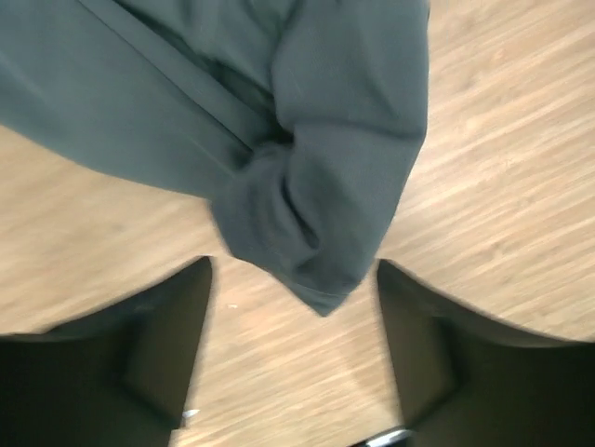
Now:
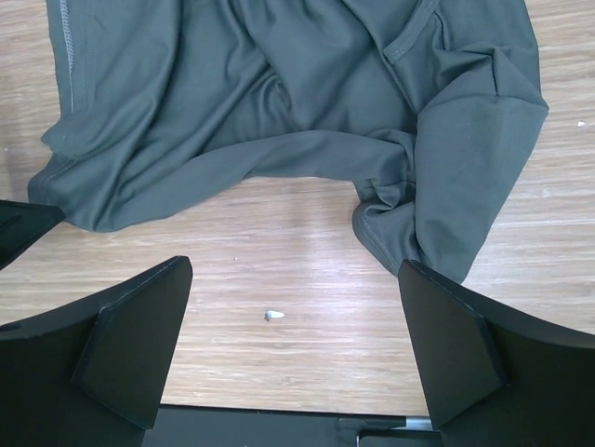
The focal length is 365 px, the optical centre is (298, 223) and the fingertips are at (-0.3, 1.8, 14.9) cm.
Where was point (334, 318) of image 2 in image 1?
[250, 390]
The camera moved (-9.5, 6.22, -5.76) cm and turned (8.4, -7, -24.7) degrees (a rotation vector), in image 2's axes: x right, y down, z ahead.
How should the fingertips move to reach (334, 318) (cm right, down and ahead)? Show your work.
Same point in image 1: (250, 390)
Lens distortion: small
Corrected for the turn = (250, 390) rotated by (-8.4, 7, 24.7) degrees = (211, 425)
Parallax in x = 211 − 334 = -123 px
Pixels from centre = 211 − 298 = -87 px
Depth = (focal length × move right − pixels from centre × move ahead) / parallax = (365 × (-9.5) − (-87) × (-5.76)) / (-123) = (-3467.5 − 501.12) / (-123) = -3968.62 / (-123) = 32.3 cm
Right of the camera = (x − centre x) × depth / focal length = (334 − 298) × 32.3 / 365 = 3.2 cm
Down from the camera = (y − centre y) × depth / focal length = (318 − 223) × 32.3 / 365 = 8.4 cm
From the fingertips = (right, down, depth) − fingertips = (3.2, 8.4, 32.3) − (-0.3, 1.8, 14.9) = (3.5, 6.6, 17.4) cm
Between the fingers? no
